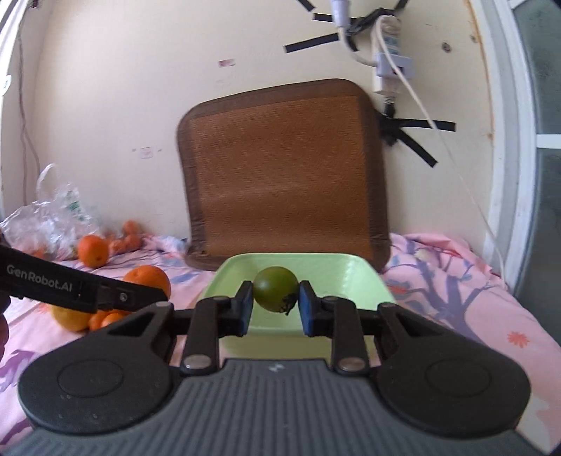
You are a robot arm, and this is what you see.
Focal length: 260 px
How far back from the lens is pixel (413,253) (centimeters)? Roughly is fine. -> 41cm
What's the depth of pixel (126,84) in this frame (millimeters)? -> 492mm
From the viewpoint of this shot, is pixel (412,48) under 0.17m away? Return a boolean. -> False
